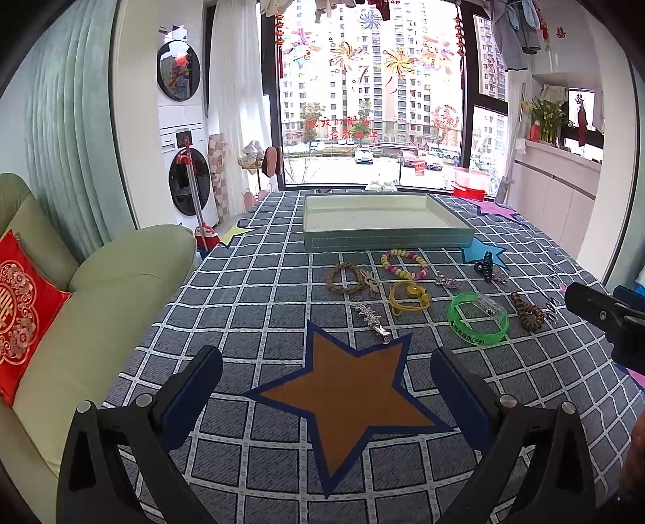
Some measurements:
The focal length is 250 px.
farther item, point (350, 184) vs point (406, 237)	Point (350, 184)
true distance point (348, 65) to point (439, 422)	2374 millimetres
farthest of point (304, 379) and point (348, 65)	Point (348, 65)
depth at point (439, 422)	150 millimetres
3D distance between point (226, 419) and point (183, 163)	1700 millimetres
